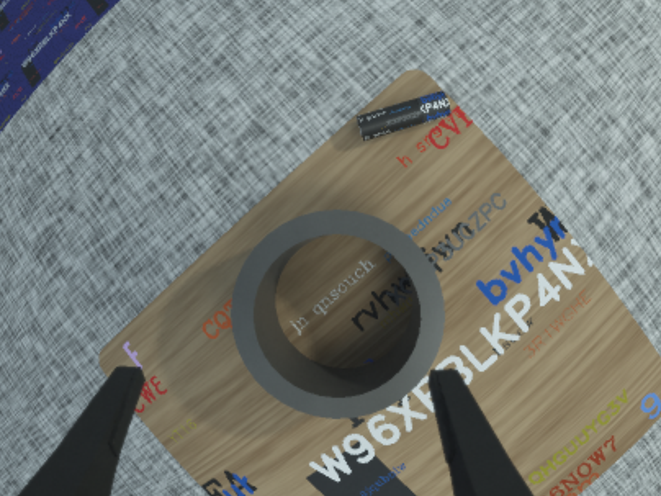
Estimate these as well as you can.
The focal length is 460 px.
> At what distance from the camera does the point at (519, 56) appear?
24.1 cm.
> How long would a straight line from the battery at (403, 115) to the point at (490, 138) be?
5.3 cm.
> Report the depth value at the battery at (403, 115).
23.4 cm.
> Less than 40 cm from the camera: is that where the point at (481, 67) is?
Yes.
> Give me the range from the camera to the point at (490, 138).
24.5 cm.
